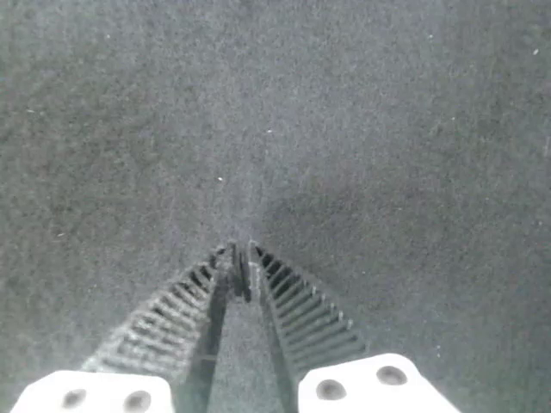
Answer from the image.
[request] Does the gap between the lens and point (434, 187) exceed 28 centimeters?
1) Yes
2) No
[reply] 2
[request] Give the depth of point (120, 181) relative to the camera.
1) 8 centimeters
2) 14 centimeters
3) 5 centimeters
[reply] 2
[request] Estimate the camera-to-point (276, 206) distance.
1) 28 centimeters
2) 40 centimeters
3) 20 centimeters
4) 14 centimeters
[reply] 4
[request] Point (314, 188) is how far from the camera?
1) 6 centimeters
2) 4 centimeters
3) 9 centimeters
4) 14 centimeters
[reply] 4
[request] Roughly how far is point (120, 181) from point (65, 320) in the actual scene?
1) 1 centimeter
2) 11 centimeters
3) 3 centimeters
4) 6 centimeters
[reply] 4
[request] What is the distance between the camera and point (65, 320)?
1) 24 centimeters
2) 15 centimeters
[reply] 2
